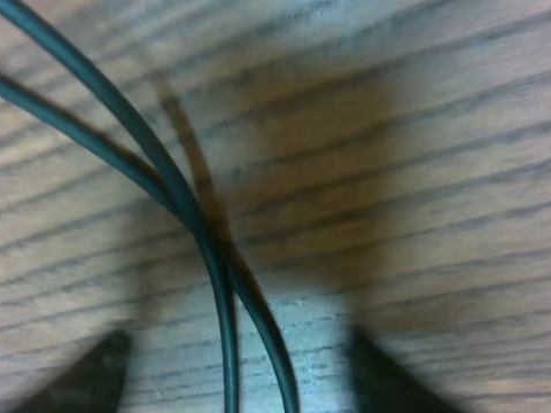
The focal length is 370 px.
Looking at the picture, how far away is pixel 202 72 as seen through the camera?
8.3cm

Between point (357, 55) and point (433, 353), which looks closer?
point (357, 55)

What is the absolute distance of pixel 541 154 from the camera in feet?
0.281

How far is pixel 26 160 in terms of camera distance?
90mm

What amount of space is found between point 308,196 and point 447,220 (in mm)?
33

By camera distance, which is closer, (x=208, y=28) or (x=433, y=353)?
(x=208, y=28)

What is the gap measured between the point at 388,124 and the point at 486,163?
0.024m

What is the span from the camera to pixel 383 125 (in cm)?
8.5

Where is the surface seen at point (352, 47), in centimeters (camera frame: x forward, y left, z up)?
(8.0, -1.6, 3.4)

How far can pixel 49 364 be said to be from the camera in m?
0.108

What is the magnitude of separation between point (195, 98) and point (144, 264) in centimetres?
4.5

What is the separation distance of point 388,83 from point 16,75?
0.086 meters

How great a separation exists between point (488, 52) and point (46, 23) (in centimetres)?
9.7

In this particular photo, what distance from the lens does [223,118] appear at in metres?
0.085

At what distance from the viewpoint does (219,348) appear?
103 millimetres

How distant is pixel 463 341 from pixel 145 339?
0.281 ft

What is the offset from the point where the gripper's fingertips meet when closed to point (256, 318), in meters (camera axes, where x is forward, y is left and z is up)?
(0.003, -0.003, 0.005)

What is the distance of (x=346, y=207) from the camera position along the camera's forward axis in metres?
0.091

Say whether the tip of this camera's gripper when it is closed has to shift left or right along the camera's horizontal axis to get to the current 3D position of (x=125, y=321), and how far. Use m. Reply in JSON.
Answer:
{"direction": "left", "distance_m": 0.035}

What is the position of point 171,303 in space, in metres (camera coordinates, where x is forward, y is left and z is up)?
(0.100, 0.028, -0.026)

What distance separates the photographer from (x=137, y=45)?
81mm

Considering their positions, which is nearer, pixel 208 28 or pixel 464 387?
pixel 208 28

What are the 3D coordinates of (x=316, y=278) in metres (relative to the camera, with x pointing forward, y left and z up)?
(0.096, -0.010, -0.018)

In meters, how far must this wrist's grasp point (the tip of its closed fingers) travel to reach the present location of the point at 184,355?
0.022
